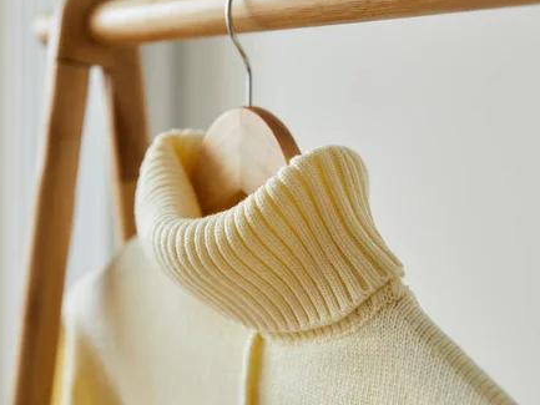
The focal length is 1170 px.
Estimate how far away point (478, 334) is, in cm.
90.8
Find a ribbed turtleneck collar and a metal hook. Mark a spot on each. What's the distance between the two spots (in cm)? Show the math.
Ribbed turtleneck collar: pixel (271, 241), depth: about 63.7 cm
Metal hook: pixel (233, 33), depth: about 69.1 cm
Difference across the image: about 12.1 cm
Depth difference = 69.1 - 63.7 = 5.4 cm
Distance = sqrt(difference across the image^2 + depth difference^2) = sqrt(12.1^2 + 5.4^2) = 13.3 cm
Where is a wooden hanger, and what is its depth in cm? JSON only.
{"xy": [238, 143], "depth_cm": 71.4}
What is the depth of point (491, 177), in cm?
88.6
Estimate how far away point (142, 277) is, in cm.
81.1
